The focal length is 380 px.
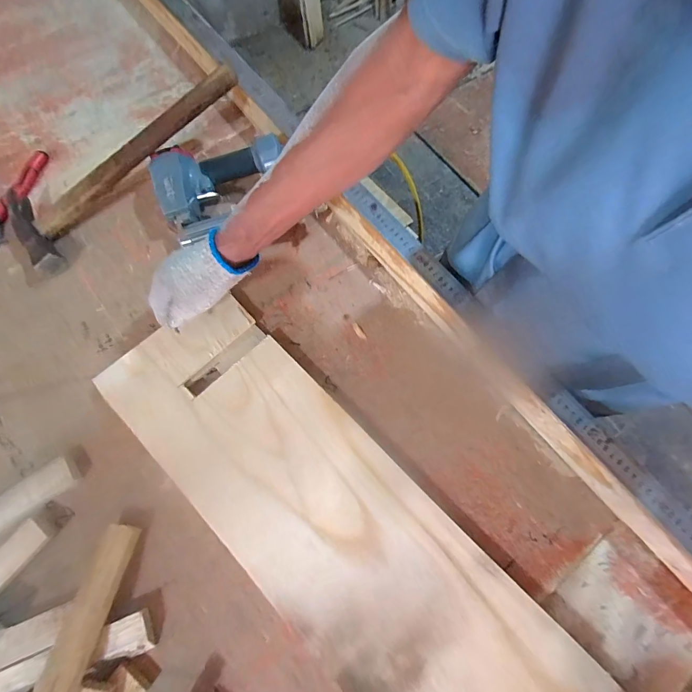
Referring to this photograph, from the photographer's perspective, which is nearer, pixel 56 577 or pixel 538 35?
pixel 538 35

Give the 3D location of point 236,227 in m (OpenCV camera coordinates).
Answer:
(-0.111, -0.121, 0.380)

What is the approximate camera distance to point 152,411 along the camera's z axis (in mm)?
461

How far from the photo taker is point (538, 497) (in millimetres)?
465

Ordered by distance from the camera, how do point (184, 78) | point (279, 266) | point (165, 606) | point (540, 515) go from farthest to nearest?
1. point (184, 78)
2. point (279, 266)
3. point (540, 515)
4. point (165, 606)

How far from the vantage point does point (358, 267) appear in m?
0.55

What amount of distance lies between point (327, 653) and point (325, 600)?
0.04 meters

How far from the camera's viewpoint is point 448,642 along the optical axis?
393 millimetres

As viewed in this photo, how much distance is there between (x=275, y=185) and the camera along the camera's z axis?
36.8cm

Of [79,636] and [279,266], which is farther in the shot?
[279,266]

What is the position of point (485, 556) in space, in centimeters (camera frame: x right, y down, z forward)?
(15.5, 23.4, 42.3)

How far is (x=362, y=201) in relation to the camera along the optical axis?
534mm

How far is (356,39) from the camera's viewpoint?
6.310ft

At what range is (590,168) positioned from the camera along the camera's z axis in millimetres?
215

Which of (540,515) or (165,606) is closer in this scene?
(165,606)

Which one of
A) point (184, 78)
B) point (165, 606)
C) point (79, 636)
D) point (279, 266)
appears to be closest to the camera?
point (79, 636)

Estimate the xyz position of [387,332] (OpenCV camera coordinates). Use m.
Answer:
(0.057, -0.019, 0.509)

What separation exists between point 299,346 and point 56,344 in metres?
0.33

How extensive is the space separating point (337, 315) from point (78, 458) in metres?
0.36

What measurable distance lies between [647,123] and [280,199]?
29.1 centimetres

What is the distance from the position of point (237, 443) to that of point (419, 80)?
0.42 metres

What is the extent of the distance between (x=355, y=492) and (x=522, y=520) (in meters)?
0.20

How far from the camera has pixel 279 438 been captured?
463mm
